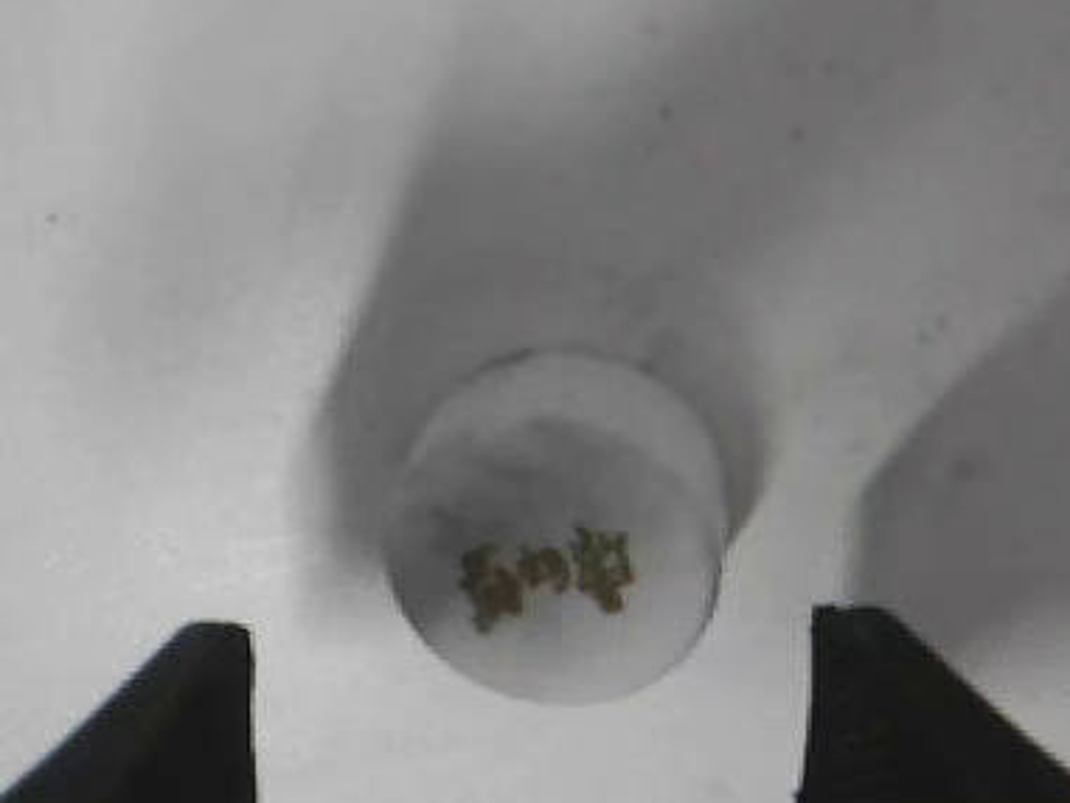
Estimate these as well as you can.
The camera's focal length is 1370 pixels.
1. How wide do my fingers need to spread to hold the white cap at 557,529?
The breadth of the white cap at 557,529 is about 2.7 centimeters.
2. what depth is the white cap at 557,529 at
The z-distance from the camera to the white cap at 557,529 is 10.6 centimeters.
